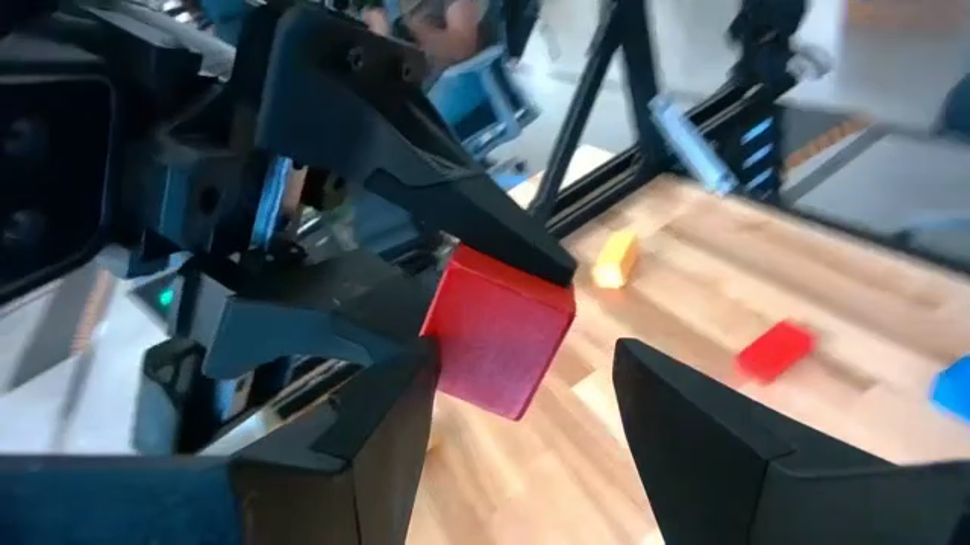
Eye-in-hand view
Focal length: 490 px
### For the cube, is its width over 0.044 m?
(A) Yes
(B) No
(B)

### How far away from the viewer does the cube sit?
(A) 0.430 m
(B) 0.115 m
(C) 0.059 m
(D) 0.222 m
(B)

